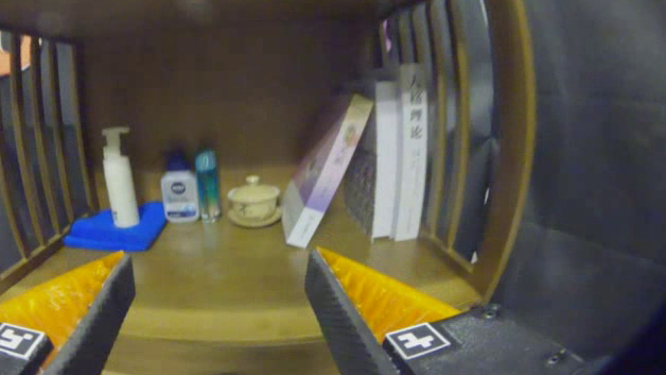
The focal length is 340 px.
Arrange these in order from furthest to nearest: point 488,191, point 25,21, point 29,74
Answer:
point 488,191
point 29,74
point 25,21

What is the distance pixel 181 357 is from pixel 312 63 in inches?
19.75

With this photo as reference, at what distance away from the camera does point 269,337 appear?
29.0 centimetres

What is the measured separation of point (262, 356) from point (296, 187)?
309mm

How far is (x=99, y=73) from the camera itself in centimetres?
43.4

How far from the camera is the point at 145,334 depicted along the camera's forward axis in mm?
266

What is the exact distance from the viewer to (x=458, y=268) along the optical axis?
1.245 ft

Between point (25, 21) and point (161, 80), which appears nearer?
point (25, 21)

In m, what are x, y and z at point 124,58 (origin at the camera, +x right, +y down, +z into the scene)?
(-0.330, -0.233, 0.438)

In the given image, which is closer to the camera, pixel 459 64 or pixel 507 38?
pixel 507 38

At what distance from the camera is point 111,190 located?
1.443 feet

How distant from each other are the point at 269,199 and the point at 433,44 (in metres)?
0.34

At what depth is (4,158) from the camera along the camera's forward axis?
254 millimetres

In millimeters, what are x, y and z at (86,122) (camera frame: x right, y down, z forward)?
(-411, -112, 457)

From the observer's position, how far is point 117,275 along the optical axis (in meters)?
0.11

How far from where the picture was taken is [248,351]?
0.897 feet

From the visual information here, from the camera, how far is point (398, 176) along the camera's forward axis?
17.49 inches

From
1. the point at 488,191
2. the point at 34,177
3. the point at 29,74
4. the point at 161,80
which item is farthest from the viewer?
the point at 488,191

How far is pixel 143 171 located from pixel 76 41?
0.938 ft

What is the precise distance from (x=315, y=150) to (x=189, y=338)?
33.8 cm

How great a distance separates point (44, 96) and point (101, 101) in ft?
0.40

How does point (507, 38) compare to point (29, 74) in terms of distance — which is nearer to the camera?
point (507, 38)

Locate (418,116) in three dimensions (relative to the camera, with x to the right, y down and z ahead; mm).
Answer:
(110, -93, 410)
